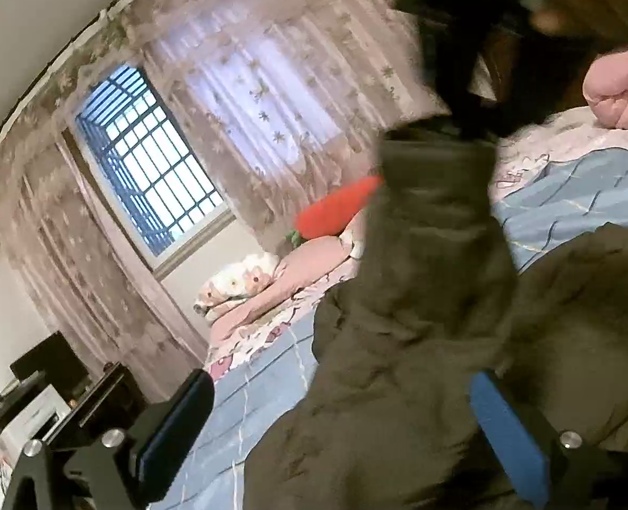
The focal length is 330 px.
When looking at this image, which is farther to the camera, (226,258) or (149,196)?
(149,196)

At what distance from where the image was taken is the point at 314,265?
1.258 metres

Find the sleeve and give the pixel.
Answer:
[438,259]

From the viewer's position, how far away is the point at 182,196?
2.295 meters

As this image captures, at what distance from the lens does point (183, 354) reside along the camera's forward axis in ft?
5.123

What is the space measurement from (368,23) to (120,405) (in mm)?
2464

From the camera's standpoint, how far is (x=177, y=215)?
7.573ft

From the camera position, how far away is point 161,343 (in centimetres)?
150.6

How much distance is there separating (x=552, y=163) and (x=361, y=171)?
3.236 feet

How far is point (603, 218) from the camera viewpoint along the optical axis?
0.370 metres

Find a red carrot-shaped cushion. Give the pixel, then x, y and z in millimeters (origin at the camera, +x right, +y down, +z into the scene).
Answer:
[336,206], at (100, -223, 1480)

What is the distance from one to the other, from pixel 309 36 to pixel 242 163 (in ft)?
2.516

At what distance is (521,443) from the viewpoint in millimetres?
63

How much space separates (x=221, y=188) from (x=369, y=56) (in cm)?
102.8

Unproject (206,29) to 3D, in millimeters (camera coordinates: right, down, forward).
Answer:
(-590, -1194, 1363)

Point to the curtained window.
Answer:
[150, 158]

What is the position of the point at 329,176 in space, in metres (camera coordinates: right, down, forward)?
(0.074, -0.386, 1.574)

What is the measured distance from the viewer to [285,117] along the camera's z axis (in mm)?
1503

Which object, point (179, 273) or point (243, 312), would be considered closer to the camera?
point (243, 312)
